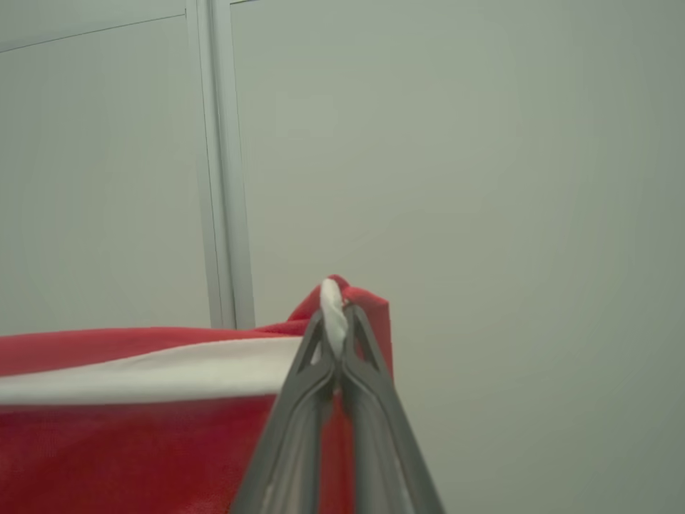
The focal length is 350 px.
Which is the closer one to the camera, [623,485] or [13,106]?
[623,485]

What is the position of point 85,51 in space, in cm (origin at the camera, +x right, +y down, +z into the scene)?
(-40.1, -32.1, 55.2)

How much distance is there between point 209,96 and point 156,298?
31.9 cm

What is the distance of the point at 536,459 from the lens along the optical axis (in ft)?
1.604

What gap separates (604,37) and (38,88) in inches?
33.35

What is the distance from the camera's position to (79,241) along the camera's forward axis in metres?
0.557

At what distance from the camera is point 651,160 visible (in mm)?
500

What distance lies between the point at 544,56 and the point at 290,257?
45.5 centimetres

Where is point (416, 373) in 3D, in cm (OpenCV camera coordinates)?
(10.9, 17.3, 51.2)

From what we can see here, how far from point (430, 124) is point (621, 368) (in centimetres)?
44.3

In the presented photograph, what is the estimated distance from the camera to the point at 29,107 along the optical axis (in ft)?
1.830

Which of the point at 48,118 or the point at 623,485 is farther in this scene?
the point at 48,118

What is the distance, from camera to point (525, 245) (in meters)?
0.515

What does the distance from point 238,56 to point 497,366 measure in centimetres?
59.1

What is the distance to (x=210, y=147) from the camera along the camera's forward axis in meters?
0.542

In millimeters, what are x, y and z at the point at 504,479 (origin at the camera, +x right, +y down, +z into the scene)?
(236, 324, 490)

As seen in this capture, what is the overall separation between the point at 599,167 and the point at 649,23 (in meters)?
0.207

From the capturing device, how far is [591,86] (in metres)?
0.505

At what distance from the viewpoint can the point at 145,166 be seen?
0.550m

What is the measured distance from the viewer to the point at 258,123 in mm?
538
